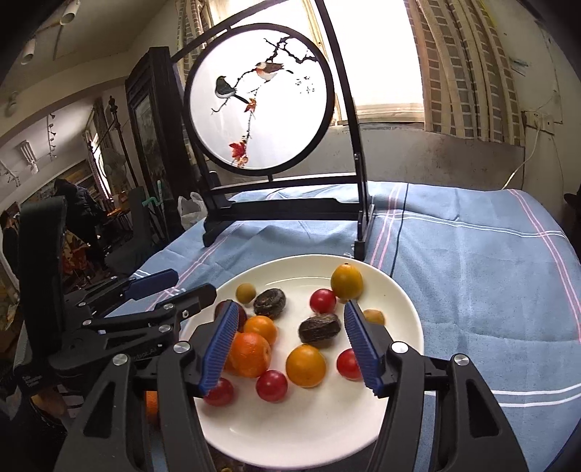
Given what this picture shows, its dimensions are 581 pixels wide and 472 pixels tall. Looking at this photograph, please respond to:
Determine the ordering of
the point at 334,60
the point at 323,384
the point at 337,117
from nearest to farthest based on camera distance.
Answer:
the point at 323,384 < the point at 334,60 < the point at 337,117

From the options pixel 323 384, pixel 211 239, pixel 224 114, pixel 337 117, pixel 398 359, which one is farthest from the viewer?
pixel 337 117

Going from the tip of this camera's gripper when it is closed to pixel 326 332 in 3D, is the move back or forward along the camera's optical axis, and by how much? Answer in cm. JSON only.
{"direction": "forward", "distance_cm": 7.3}

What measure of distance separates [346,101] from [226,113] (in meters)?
0.223

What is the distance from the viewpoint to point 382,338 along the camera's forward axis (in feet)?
0.275

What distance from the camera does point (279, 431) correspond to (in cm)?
14.5

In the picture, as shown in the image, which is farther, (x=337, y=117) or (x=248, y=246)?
(x=337, y=117)

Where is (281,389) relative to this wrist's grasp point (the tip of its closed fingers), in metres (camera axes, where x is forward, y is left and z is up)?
(0.037, 0.010, -0.087)

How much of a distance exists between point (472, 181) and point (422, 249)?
0.786 meters

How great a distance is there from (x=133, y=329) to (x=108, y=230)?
419.9 cm

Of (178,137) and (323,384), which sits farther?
(178,137)

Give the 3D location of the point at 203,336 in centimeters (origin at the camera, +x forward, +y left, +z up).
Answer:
(8.6, 3.8, -3.8)

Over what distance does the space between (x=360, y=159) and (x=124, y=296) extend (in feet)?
1.124

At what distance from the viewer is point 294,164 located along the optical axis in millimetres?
375

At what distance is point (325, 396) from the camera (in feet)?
0.550

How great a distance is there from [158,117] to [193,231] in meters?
1.235

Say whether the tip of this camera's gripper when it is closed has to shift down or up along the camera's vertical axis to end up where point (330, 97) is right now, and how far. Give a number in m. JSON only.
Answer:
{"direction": "up", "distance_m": 0.268}

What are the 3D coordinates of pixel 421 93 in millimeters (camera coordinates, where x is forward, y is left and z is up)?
(671, -556, 659)

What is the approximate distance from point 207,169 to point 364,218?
360 mm

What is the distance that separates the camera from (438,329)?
0.194 meters

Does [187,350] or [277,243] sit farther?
[277,243]

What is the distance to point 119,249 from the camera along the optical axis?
1.644 m

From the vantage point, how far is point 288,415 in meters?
0.158

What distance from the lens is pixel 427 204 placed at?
40.7cm

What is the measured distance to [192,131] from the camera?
15.33 inches

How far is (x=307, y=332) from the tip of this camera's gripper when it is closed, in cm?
9.5

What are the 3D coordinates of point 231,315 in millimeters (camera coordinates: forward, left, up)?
(111, 32, -36)
